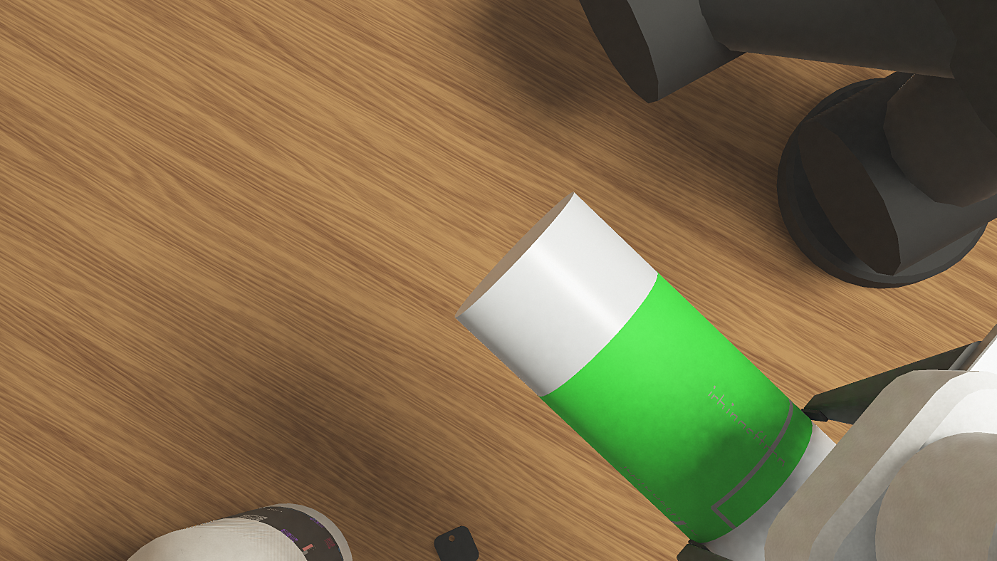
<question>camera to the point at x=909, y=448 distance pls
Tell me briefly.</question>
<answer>Roughly 30.2 centimetres.</answer>
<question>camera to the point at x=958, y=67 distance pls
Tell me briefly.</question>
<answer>Roughly 52.6 centimetres.</answer>
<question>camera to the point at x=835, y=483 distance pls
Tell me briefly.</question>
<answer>Roughly 31.3 centimetres.</answer>
